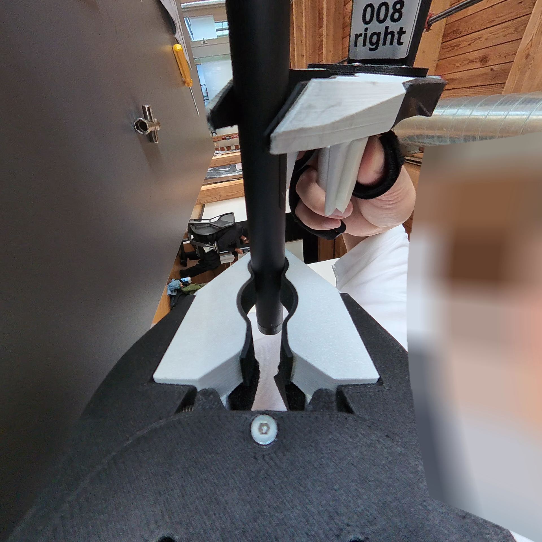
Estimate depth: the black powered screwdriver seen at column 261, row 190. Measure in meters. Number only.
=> 0.088
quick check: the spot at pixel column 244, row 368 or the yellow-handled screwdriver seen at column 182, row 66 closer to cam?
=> spot at pixel column 244, row 368
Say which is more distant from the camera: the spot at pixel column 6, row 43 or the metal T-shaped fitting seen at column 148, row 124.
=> metal T-shaped fitting seen at column 148, row 124
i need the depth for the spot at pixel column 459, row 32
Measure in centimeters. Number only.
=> 211.3
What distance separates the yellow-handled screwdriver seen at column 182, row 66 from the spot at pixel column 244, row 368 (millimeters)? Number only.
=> 570
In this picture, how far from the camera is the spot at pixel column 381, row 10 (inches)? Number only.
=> 5.5
